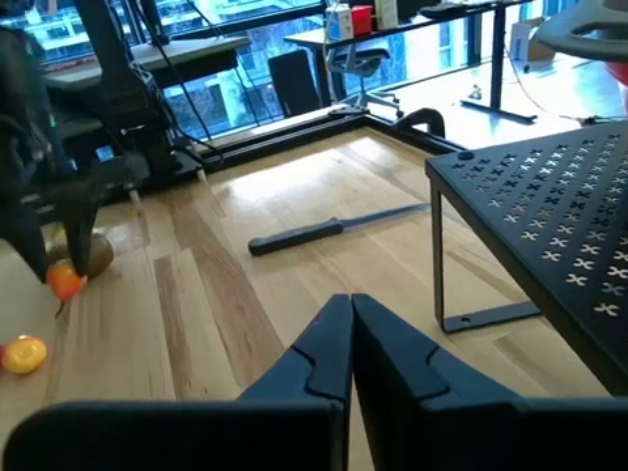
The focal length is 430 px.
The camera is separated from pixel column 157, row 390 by 32.1 cm.
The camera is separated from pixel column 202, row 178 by 68.4 cm.
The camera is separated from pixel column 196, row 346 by 35.7 cm.
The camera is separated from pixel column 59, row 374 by 35.3 cm.
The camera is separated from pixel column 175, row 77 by 99.3 cm.
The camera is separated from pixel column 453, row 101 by 350.1 cm.
